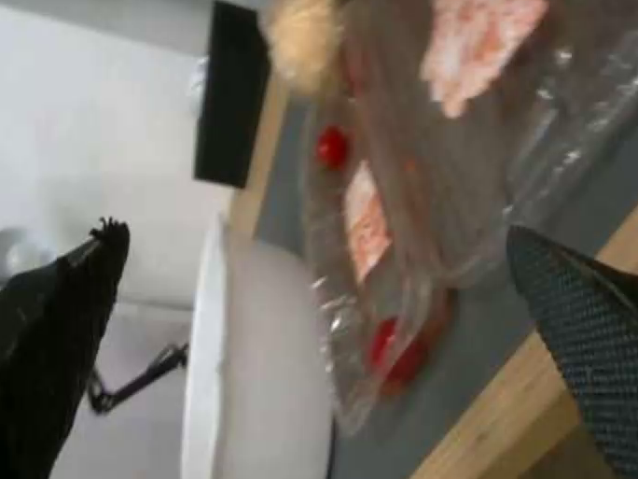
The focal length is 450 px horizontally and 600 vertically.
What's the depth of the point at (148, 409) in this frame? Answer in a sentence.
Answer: From the lens, the point at (148, 409) is about 47.7 inches away.
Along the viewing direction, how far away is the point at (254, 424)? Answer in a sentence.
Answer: The distance between the lens and the point at (254, 424) is 11.9 inches.
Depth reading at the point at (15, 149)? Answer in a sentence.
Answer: The point at (15, 149) lies at roughly 34.0 inches from the camera.
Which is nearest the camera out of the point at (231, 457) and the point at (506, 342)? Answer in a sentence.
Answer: Comparing the point at (231, 457) with the point at (506, 342), the nearer to the camera is the point at (506, 342).
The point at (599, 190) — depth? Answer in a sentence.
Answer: Looking through the camera, the point at (599, 190) is about 6.5 inches away.
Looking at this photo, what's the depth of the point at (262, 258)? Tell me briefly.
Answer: The point at (262, 258) is at a depth of 14.4 inches.
